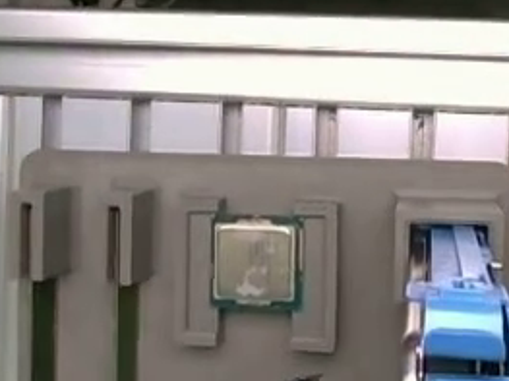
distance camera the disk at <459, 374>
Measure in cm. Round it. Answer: 16 centimetres
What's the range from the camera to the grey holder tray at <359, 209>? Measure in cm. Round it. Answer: 31 centimetres
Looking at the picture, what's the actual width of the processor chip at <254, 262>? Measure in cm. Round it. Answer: 3 centimetres
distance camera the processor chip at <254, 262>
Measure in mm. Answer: 299 millimetres
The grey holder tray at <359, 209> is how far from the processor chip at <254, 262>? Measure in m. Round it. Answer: 0.05 metres
